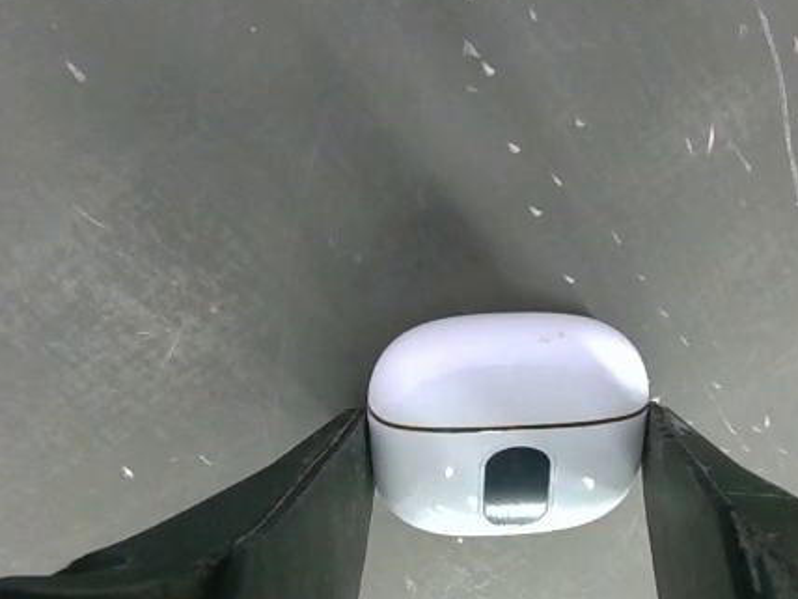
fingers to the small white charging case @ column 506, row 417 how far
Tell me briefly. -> Straight-line range from the fingertips to the small white charging case @ column 506, row 417: 2.0 cm.
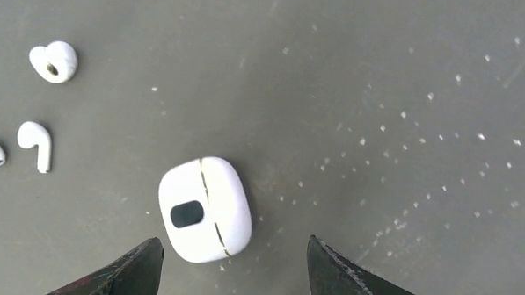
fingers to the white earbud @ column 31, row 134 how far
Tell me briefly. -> Straight-line range from the fingertips to the white earbud @ column 31, row 134: 15.5 cm.
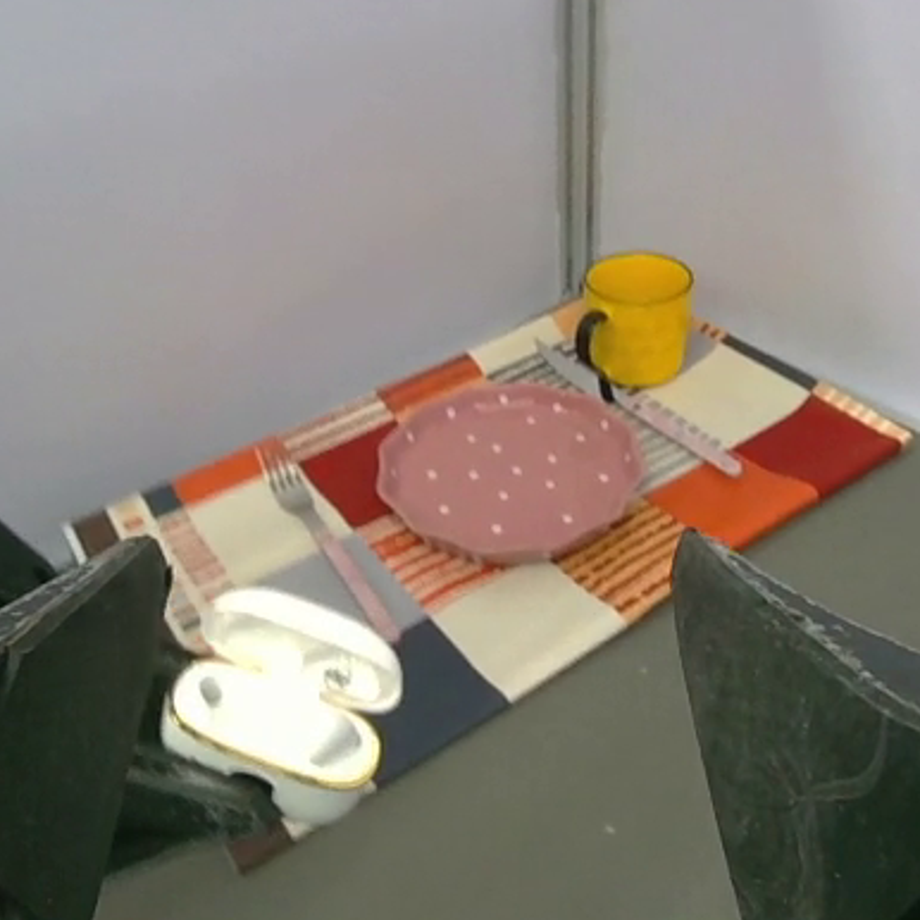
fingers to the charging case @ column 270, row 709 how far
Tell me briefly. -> Straight-line range from the fingertips to the charging case @ column 270, row 709: 9.9 cm.
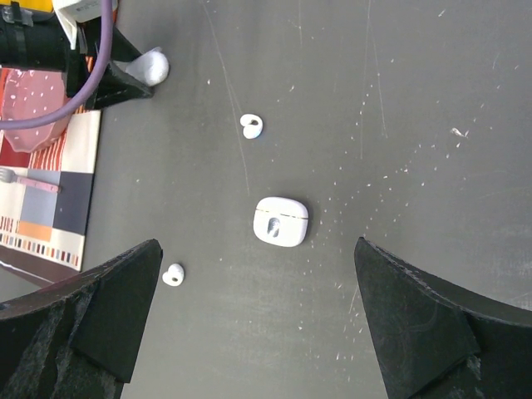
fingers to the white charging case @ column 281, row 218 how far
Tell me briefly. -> Straight-line range from the fingertips to the white charging case @ column 281, row 218: 15.5 cm.
